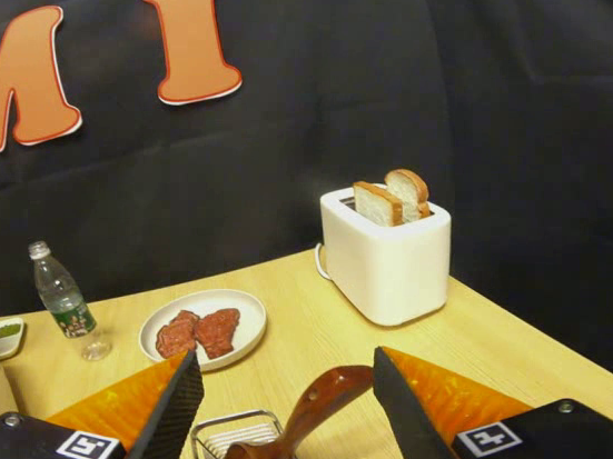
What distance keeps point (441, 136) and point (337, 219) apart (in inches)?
18.94

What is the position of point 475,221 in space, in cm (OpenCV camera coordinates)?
(39.0, -1.3, 76.3)

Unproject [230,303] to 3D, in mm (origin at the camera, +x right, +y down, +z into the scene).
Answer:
(-117, 135, 546)

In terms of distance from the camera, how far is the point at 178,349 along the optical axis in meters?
0.444

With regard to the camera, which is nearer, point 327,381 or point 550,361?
point 327,381

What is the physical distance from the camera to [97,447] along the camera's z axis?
0.064 metres

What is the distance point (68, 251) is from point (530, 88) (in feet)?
3.195

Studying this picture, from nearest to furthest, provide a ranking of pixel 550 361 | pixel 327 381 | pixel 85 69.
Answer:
pixel 327 381 → pixel 550 361 → pixel 85 69

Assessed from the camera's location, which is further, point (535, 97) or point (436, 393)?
point (535, 97)

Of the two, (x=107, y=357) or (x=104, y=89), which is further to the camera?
(x=104, y=89)

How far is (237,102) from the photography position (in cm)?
61.3

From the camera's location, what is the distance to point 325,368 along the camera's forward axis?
1.311 ft

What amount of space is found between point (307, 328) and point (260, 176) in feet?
1.149

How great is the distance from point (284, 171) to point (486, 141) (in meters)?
0.436

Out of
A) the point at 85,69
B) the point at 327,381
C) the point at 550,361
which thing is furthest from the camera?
the point at 85,69

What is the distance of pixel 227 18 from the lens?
0.540 meters

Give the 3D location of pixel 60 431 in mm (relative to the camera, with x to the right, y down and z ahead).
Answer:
(-65, 67, 66)

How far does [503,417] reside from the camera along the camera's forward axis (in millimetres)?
83

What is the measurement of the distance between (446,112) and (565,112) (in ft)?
1.038

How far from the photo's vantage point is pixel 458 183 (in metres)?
0.772

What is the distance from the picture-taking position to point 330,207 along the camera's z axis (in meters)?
0.492

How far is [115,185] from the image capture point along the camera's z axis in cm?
58.9

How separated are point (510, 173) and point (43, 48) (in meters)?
0.950
